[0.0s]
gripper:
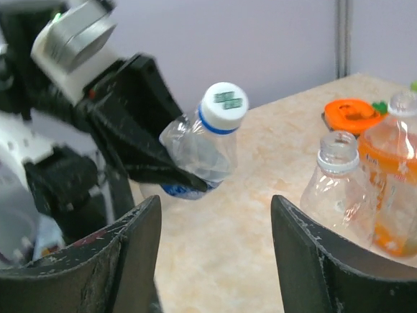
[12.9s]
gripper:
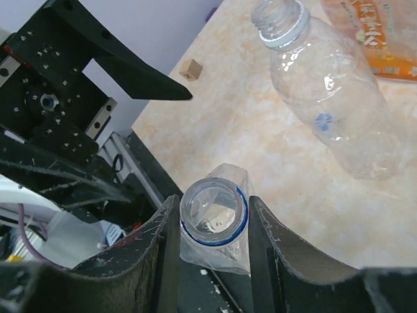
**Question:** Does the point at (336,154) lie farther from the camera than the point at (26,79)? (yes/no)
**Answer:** Yes

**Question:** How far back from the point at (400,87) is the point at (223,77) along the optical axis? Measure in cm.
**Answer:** 24.5 cm

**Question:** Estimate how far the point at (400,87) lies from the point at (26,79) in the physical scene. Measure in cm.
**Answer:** 35.4 cm

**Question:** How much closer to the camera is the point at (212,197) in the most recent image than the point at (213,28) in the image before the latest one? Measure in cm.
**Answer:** 60.3 cm

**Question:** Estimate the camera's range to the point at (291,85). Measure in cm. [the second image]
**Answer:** 20.4 cm

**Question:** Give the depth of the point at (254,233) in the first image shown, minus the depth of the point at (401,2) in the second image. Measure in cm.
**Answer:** 20.8 cm

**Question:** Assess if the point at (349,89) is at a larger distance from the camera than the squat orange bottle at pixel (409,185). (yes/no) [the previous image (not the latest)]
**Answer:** Yes

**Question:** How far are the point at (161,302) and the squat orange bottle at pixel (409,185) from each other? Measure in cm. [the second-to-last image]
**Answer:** 31.6 cm

